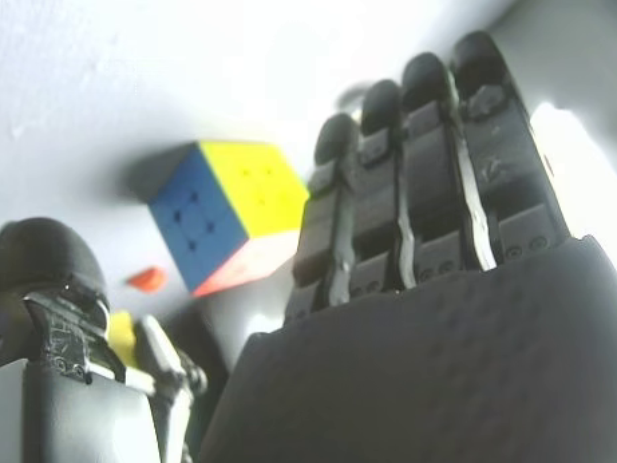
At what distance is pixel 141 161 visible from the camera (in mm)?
333

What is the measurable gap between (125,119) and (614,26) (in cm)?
46.6

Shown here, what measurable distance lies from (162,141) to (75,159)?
56 mm

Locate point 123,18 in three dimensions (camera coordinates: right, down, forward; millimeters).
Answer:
(-89, -104, 225)

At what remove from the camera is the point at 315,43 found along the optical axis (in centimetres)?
31.2

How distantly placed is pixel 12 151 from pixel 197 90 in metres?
0.109

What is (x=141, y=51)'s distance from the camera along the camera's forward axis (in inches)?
9.75

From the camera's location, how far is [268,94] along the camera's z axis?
33.9 centimetres

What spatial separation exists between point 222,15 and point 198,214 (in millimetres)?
148

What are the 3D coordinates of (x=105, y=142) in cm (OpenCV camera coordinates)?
(-12.8, -5.7, 29.6)

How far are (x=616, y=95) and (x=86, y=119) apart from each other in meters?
0.483

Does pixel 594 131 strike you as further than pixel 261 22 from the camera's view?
Yes

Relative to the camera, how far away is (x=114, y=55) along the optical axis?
241 millimetres

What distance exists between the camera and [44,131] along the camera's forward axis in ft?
0.867

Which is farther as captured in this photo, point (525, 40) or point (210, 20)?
point (525, 40)

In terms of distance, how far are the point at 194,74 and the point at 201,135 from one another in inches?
2.54

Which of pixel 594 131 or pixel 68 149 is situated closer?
pixel 68 149

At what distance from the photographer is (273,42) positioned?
0.292 metres

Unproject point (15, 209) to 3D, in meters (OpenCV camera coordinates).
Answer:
(-0.191, -0.015, 0.310)

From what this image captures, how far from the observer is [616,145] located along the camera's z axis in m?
0.437

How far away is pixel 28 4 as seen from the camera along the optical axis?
0.196m
